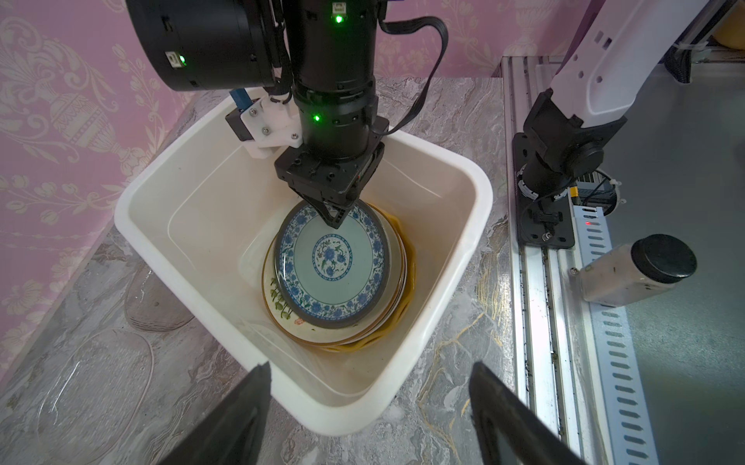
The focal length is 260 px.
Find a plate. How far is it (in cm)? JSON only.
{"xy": [332, 265], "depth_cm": 33.9}
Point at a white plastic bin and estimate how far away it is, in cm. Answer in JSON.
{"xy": [203, 210], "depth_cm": 34.6}
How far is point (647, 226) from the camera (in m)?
0.366
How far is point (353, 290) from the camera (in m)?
0.319
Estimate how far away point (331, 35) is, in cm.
14.5
